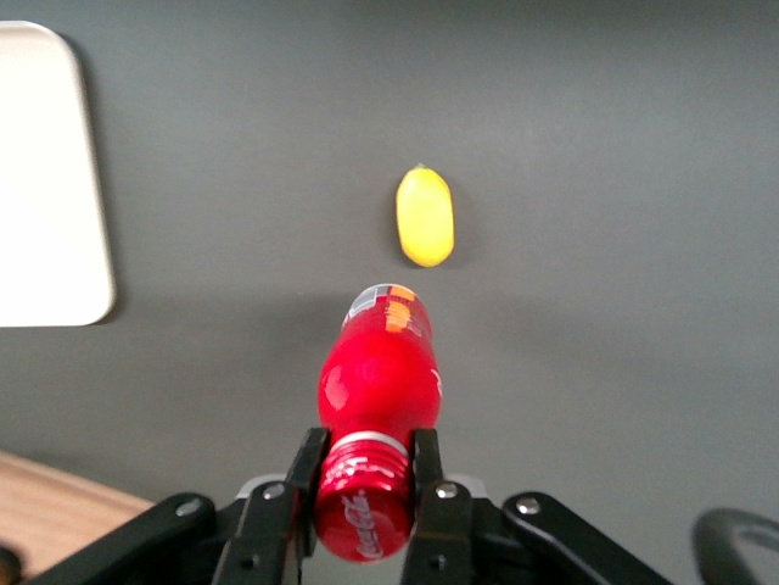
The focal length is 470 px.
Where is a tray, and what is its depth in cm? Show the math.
Pixel: (50, 183)
Endpoints: (58, 35), (58, 326)
Size in the image = 326 - 35 = 291 px
Actual size ≈ 26.3 cm
Depth = focal length × actual size / size in the image = 470 × 26.3 / 291 = 42.5 cm
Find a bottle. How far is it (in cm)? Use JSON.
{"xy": [379, 384], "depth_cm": 15.9}
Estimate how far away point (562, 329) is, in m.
0.46
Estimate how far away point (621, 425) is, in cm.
47.7
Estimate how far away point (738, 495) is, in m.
0.49
